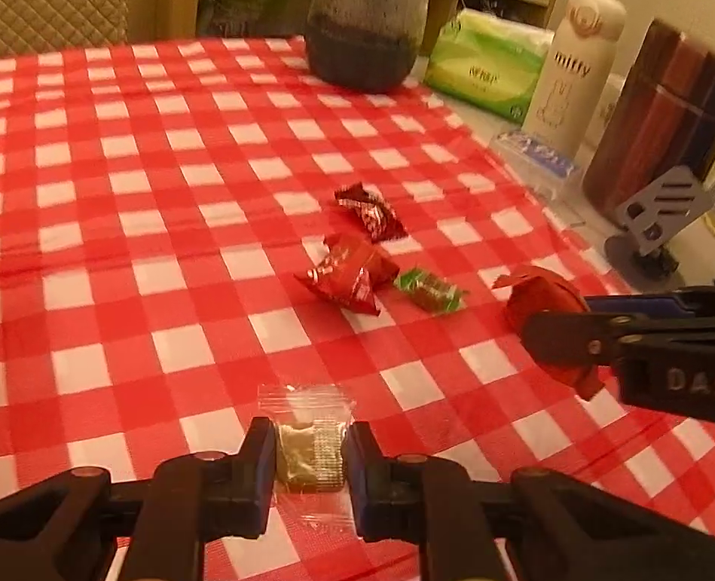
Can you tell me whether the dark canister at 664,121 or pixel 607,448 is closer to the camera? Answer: pixel 607,448
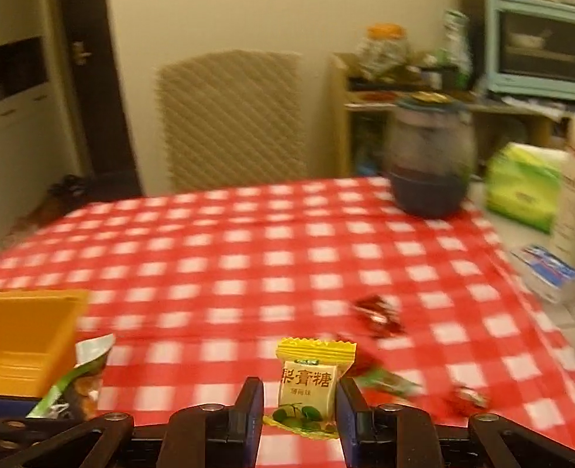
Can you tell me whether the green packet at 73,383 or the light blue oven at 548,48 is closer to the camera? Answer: the green packet
